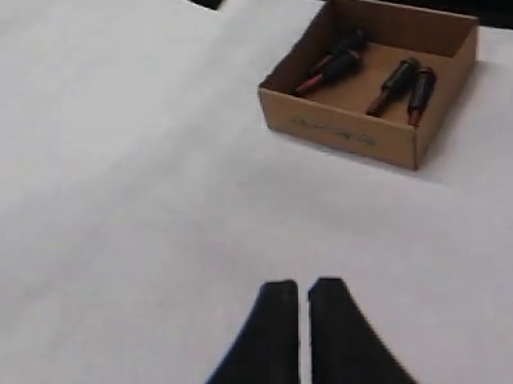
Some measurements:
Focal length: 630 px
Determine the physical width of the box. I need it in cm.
16.0 cm.
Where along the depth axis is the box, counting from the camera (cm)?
52.8 cm.
